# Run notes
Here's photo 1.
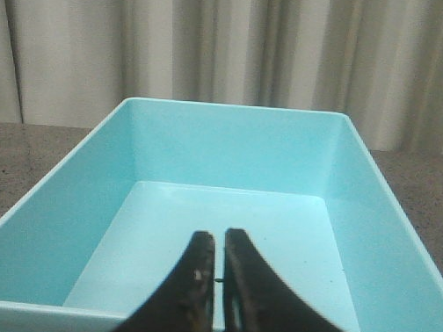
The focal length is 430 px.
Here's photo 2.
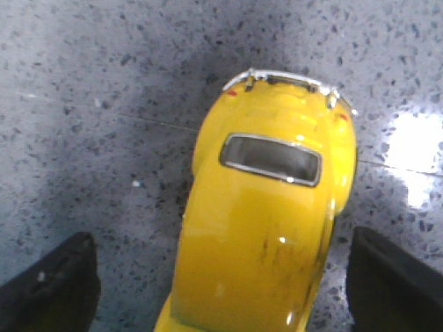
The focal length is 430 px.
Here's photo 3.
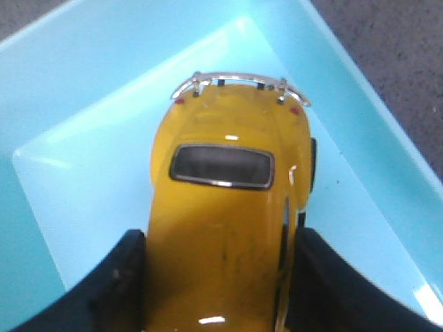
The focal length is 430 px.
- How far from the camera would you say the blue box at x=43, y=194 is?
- About 319 mm.
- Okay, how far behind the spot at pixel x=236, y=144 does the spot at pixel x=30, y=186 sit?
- About 213 mm.
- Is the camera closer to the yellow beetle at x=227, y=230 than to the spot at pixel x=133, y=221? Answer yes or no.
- Yes.
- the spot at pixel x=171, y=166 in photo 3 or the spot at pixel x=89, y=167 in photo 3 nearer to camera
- The spot at pixel x=171, y=166 in photo 3.
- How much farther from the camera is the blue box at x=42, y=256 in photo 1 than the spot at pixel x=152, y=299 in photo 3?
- 180 mm.
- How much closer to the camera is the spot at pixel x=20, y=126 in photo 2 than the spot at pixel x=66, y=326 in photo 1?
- 34 mm.
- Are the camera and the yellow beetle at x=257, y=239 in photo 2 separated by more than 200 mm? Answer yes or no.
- No.
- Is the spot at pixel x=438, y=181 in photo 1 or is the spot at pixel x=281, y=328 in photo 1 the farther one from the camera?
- The spot at pixel x=438, y=181 in photo 1.
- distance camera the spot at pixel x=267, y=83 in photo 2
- About 123 mm.
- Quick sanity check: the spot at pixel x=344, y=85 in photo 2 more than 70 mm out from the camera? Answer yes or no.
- Yes.
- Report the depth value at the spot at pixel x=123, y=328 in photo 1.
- About 67 mm.
